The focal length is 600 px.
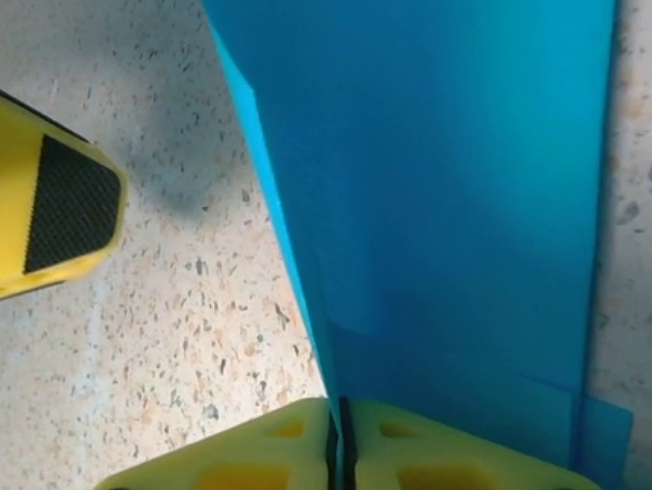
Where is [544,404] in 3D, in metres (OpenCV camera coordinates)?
(0.031, 0.022, 0.085)

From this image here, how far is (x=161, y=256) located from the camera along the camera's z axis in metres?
0.183

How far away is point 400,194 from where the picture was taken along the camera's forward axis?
10.7 centimetres

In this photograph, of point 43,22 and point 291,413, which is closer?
point 291,413

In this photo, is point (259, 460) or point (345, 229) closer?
point (259, 460)

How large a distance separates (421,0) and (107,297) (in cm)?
15.4

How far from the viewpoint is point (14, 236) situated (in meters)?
0.121

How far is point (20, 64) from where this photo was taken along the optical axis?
0.373 meters

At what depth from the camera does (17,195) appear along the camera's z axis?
0.121 metres

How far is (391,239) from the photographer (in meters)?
0.108

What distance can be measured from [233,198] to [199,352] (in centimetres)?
4.1

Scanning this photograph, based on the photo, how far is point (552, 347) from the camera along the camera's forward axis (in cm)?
8.5

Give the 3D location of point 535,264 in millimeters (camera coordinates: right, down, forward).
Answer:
(31, 3, 87)

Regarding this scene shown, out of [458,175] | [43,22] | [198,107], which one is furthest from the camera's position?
[43,22]

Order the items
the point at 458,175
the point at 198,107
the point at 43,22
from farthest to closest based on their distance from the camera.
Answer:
1. the point at 43,22
2. the point at 198,107
3. the point at 458,175

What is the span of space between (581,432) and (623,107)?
4.5 centimetres

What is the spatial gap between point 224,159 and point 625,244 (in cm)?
11.0

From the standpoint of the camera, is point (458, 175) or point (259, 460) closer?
point (259, 460)

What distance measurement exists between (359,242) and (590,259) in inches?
1.73

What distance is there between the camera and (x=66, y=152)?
12.0 cm

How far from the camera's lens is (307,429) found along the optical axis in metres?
0.079

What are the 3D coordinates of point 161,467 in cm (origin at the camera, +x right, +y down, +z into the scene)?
(-1.9, 2.5, 6.9)

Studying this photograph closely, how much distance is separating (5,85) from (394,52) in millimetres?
374
